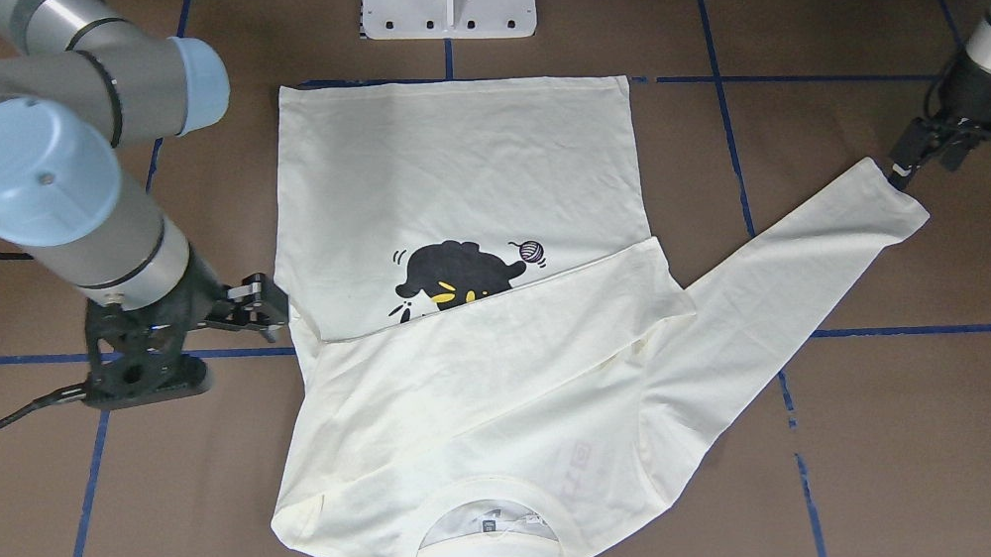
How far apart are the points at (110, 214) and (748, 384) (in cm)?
69.8
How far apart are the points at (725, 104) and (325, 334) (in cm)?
65.6
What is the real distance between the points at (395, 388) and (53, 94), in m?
0.471
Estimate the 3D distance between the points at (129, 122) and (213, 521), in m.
0.455
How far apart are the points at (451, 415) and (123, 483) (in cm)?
36.6
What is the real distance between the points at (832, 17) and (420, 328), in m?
0.818
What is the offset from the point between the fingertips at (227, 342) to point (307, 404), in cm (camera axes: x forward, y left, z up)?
12.0, -4.4, -8.6
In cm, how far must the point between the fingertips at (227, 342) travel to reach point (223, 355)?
17.0
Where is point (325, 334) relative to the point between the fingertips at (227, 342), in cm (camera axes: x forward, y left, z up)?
16.9, -5.2, -1.2
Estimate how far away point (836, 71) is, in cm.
103.9
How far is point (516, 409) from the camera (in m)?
0.802
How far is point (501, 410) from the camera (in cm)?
79.8
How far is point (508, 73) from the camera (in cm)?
101.0
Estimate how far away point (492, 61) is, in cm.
101.7
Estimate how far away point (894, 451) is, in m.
0.807
